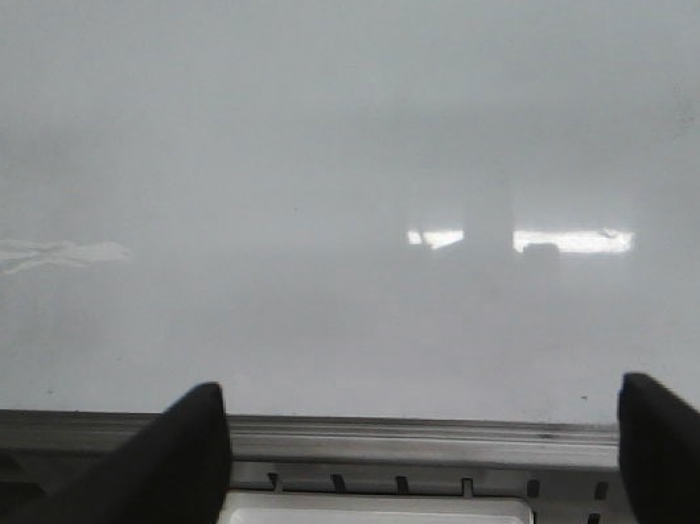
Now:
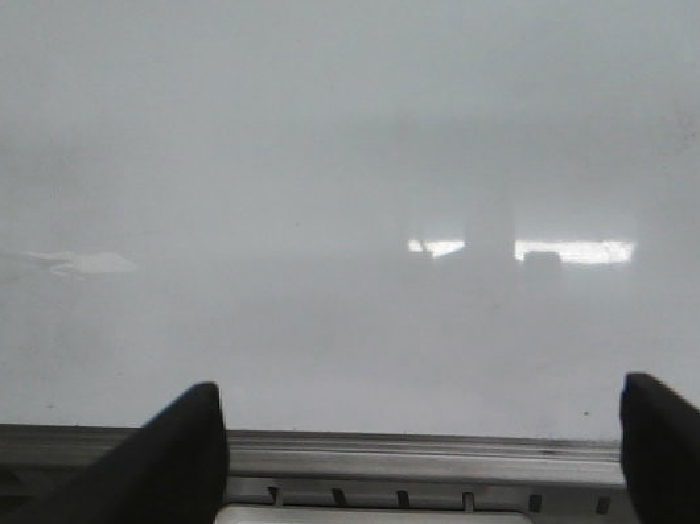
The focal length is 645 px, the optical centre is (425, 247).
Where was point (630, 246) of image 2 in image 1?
[629, 235]
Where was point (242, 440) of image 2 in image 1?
[242, 424]
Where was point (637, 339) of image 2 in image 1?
[635, 324]
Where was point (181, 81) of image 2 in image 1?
[177, 64]
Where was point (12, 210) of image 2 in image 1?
[9, 195]
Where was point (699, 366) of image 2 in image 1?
[697, 350]
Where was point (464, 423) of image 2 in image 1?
[462, 407]
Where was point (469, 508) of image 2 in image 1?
[468, 494]
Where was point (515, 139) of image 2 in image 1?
[514, 122]
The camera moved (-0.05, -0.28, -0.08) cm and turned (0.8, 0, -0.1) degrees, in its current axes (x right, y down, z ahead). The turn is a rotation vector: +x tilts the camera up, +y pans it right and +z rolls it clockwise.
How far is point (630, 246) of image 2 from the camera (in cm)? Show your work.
Same point in image 1: (629, 235)
Lens distortion: small
Corrected for the turn = (629, 235) rotated by (-0.8, 0, 0.1) degrees = (629, 244)
Shift in y = 244 - 246 = -2 px, too small to triangulate
Estimated depth ≈ 26.3 cm
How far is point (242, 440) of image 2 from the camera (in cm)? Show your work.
Same point in image 1: (242, 424)
Lens distortion: small
Corrected for the turn = (242, 424) rotated by (-0.8, 0, 0.1) degrees = (241, 433)
Shift in y = 433 - 440 = -7 px, too small to triangulate
Estimated depth ≈ 28.6 cm
